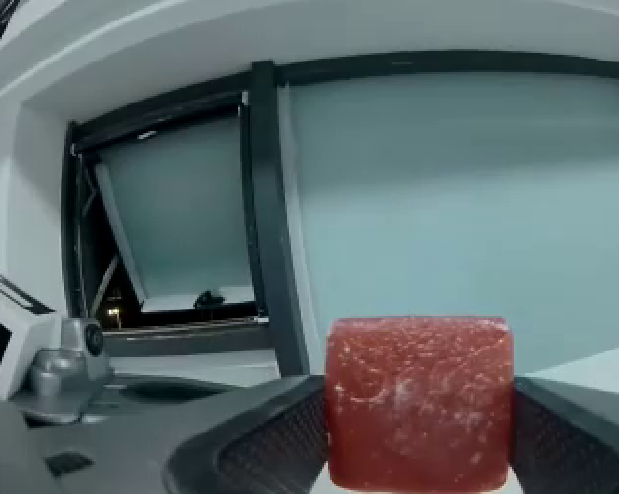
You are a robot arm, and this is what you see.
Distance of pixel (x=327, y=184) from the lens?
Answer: approx. 1002 mm
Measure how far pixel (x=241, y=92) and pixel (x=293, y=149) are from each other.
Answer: approx. 269 mm
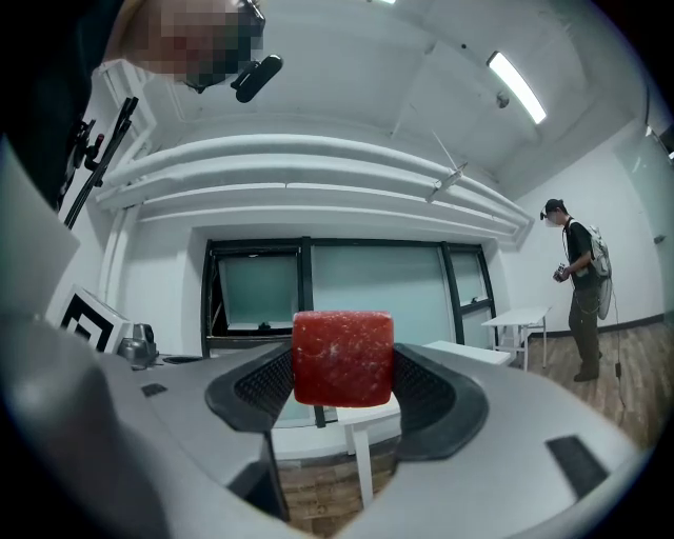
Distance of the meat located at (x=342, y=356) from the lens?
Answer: approx. 85 mm
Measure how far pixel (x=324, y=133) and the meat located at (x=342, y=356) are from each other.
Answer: approx. 2045 mm
